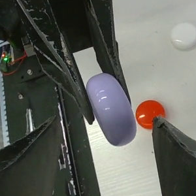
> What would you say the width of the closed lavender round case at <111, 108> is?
0.9 inches
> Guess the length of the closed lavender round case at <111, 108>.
1.8 inches
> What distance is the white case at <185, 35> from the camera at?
17.6 inches
